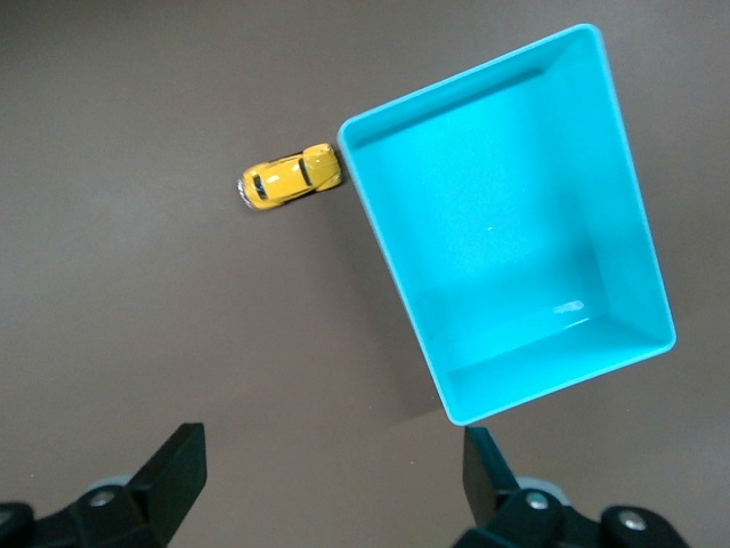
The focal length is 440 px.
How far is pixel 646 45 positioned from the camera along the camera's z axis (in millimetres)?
470

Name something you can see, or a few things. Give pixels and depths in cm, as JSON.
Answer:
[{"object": "car", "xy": [290, 176], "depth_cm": 47.7}]

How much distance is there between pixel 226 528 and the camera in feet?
1.920

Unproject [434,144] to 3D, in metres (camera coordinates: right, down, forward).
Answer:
(0.073, -0.146, 0.489)

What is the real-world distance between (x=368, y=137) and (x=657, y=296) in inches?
12.77

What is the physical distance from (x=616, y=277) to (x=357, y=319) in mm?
290

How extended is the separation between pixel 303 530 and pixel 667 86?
69.2 cm

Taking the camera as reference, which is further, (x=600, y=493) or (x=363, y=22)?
(x=600, y=493)

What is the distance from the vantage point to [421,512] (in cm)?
57.6

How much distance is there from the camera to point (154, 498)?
115 millimetres

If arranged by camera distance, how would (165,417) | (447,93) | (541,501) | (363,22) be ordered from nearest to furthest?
1. (541,501)
2. (447,93)
3. (363,22)
4. (165,417)

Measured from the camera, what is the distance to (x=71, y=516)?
100 mm

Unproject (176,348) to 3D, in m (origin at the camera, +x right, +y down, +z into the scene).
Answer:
(-0.235, 0.089, 0.538)

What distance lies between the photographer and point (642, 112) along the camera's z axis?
0.482 m

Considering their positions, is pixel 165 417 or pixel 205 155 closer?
pixel 205 155

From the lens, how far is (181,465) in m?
0.131

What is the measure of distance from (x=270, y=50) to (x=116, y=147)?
20.5 cm

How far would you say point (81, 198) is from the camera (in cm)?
50.5
